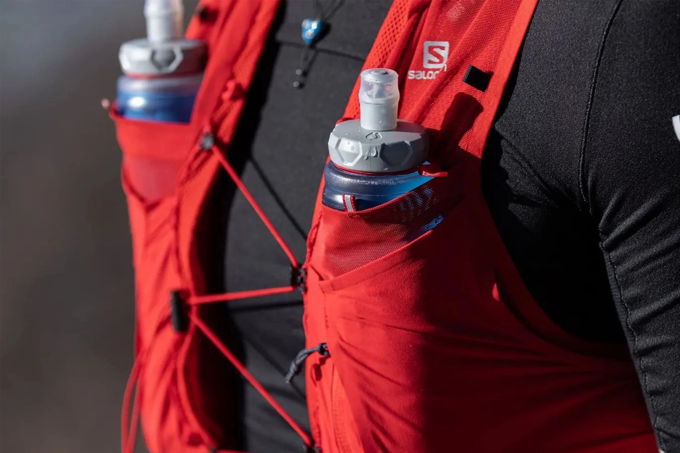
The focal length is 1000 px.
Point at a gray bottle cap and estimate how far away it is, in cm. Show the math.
Position in the image: (378, 147)
Edges: (328, 147), (427, 147)
Apparent size = 427 - 328 = 99 px
Physical size ≈ 5.0 cm
Depth = focal length · physical size / apparent size = 1000 · 5.0 / 99 = 50.5 cm
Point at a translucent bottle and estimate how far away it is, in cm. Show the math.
Position in the image: (374, 149)
Edges: (358, 209), (395, 72)
Apparent size = √((395 - 358)² + (209 - 72)²) = 142 px
Physical size ≈ 7.2 cm
Depth = focal length · physical size / apparent size = 1000 · 7.2 / 142 = 50.7 cm
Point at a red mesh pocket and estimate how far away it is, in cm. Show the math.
Position in the image: (379, 227)
Edges: (312, 259), (459, 191)
Apparent size = √((459 - 312)² + (259 - 191)²) = 162 px
Physical size ≈ 8.3 cm
Depth = focal length · physical size / apparent size = 1000 · 8.3 / 162 = 51.2 cm
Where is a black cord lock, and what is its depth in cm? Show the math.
Position in the image: (179, 311)
Edges: (175, 290), (181, 333)
Apparent size = √((181 - 175)² + (333 - 290)²) = 43 px
Physical size ≈ 2.9 cm
Depth = focal length · physical size / apparent size = 1000 · 2.9 / 43 = 67.4 cm
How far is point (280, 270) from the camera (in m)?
0.64
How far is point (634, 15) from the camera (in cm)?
47.0
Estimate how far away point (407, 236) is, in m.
0.51
